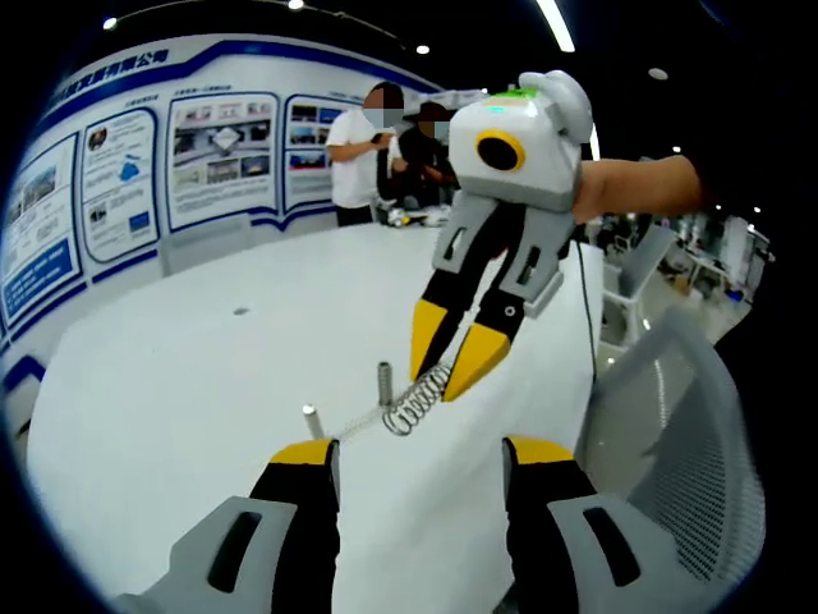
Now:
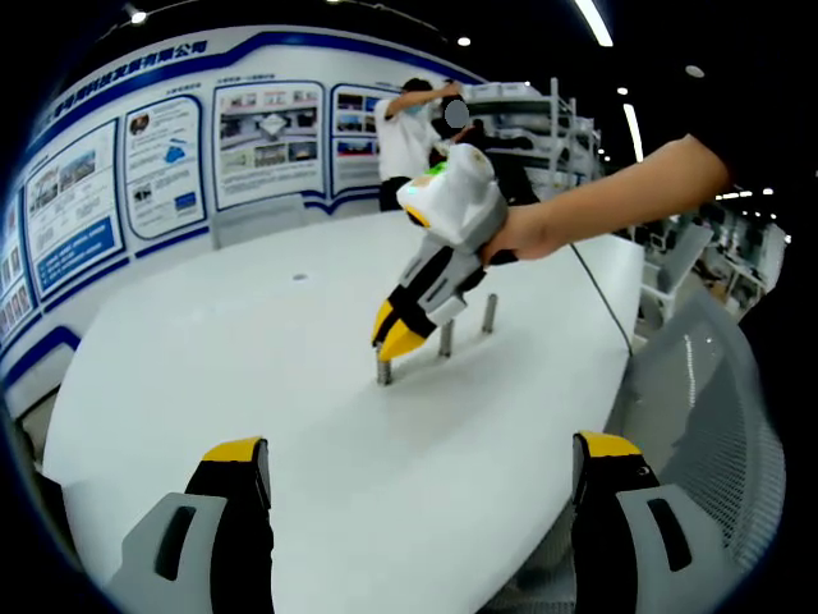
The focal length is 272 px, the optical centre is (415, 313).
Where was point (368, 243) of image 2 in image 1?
[315, 265]
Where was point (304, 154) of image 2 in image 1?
[257, 169]
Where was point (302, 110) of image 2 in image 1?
[255, 123]
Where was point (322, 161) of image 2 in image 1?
[275, 176]
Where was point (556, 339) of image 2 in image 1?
[514, 368]
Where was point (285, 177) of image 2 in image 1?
[237, 193]
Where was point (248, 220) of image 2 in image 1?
[196, 243]
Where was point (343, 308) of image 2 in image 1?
[283, 346]
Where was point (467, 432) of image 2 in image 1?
[416, 490]
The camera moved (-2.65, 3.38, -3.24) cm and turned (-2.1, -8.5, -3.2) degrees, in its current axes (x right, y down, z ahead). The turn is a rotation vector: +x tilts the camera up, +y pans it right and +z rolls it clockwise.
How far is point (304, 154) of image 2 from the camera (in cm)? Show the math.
Same point in image 1: (257, 169)
Lens distortion: too large to triangulate
Estimated depth ≈ 185.2 cm
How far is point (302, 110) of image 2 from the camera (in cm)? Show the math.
Same point in image 1: (255, 123)
Lens distortion: too large to triangulate
Estimated depth ≈ 162.8 cm
